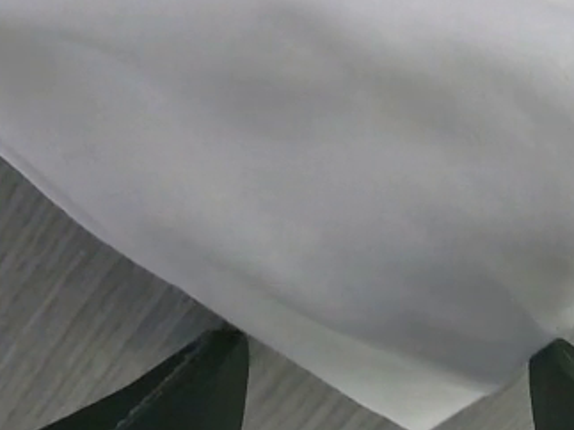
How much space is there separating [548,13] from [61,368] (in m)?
0.123

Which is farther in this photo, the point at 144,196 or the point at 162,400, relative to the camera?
the point at 144,196

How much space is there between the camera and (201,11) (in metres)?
0.107

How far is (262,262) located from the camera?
12.9 centimetres

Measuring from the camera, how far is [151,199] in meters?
0.125

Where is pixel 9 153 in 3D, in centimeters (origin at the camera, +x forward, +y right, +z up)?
(12.5, -4.5, 1.0)

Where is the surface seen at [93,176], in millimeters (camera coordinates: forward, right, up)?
(124, -32, 6)

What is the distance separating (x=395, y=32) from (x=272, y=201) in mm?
36

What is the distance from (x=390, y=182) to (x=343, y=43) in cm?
2.5

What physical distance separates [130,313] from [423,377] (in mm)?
64

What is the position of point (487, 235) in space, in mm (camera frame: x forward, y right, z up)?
(123, 36, -4)

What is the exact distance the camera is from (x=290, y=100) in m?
0.115

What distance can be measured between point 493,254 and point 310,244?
0.034 meters

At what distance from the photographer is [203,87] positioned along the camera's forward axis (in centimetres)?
11.6

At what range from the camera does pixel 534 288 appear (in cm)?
13.1

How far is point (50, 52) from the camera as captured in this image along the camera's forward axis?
0.115 metres

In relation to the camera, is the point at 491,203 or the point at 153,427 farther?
the point at 491,203

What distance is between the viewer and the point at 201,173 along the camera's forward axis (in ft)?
0.404

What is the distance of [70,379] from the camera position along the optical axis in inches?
6.32

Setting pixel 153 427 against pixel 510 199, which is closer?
pixel 153 427
